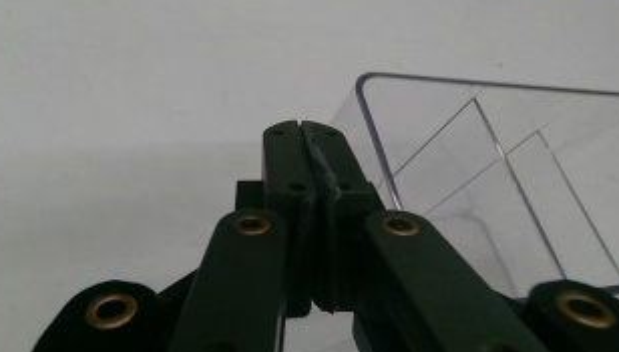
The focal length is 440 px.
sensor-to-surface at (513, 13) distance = 0.368m.
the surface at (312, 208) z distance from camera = 0.086m.
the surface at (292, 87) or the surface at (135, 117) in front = The surface at (135, 117).
